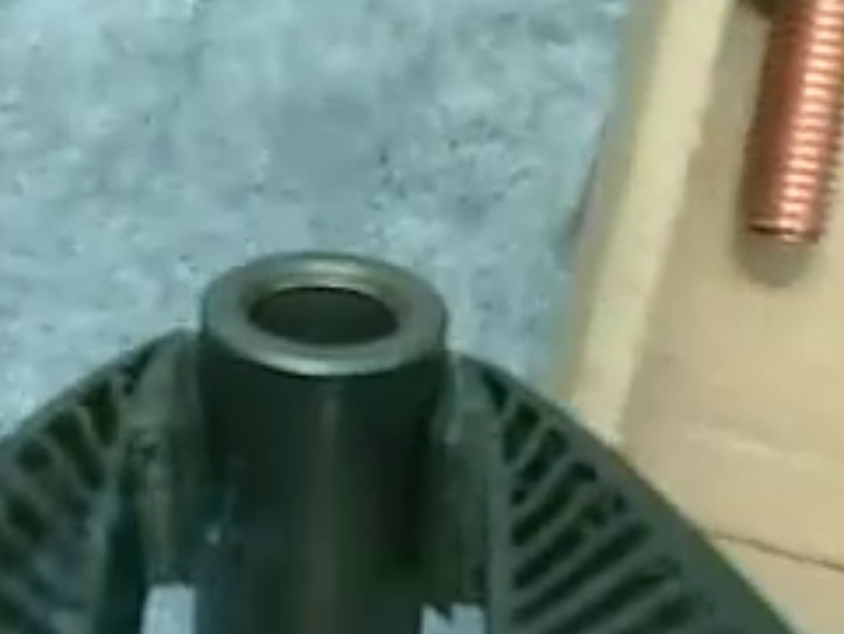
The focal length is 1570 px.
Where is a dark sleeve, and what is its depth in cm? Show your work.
Location: (306, 569)
Edge pixels: (196, 498), (437, 516)
Span in the image = sqrt((437 - 196)^2 + (516 - 498)^2) = 242 px
Real span: about 1.8 cm
Depth = focal length * real span / span in the image = 1570 * 1.8 / 242 = 11.7 cm
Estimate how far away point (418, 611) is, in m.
0.119
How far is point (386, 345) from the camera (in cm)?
11.2
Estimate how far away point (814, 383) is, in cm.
17.5
